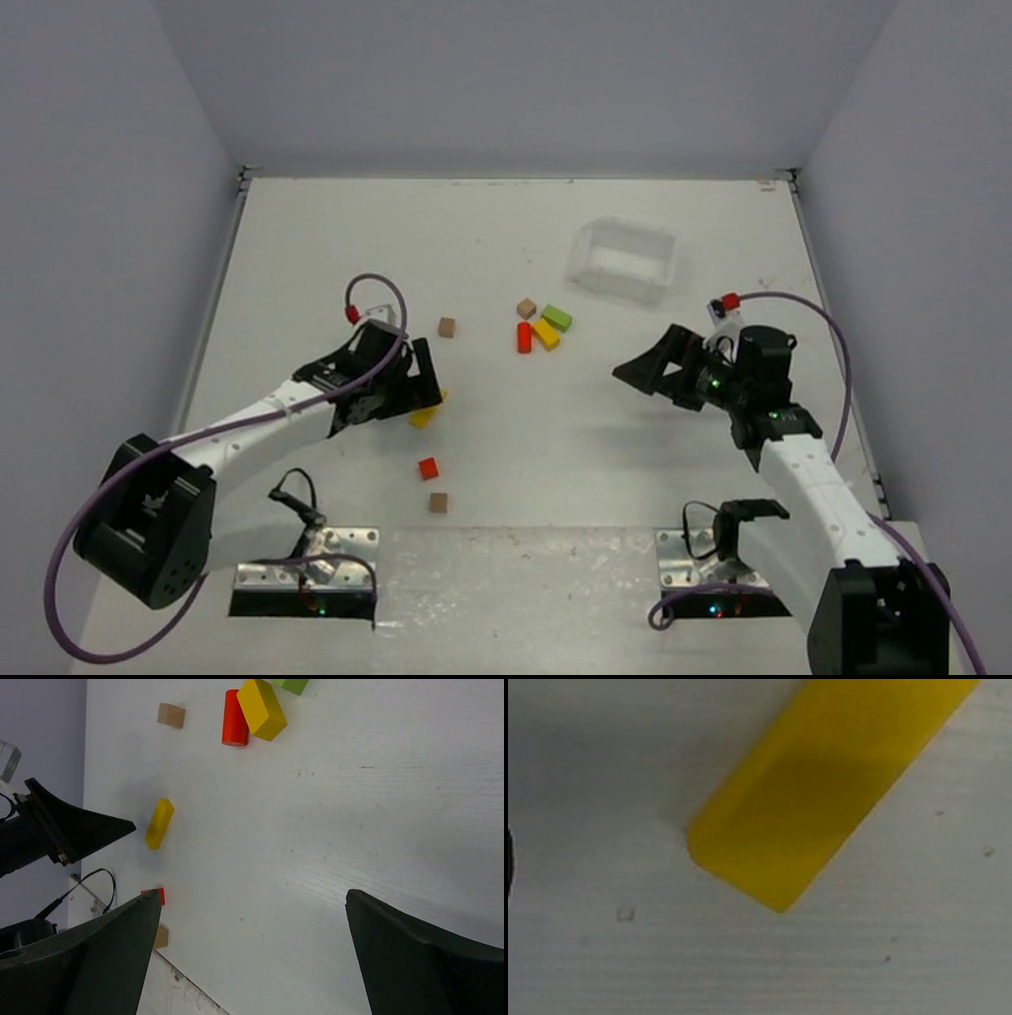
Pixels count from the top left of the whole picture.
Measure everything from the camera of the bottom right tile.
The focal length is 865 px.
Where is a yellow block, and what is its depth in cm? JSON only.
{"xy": [851, 735], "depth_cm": 17.3}
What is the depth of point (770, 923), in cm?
19.8
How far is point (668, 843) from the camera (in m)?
0.184
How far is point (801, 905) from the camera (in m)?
0.198
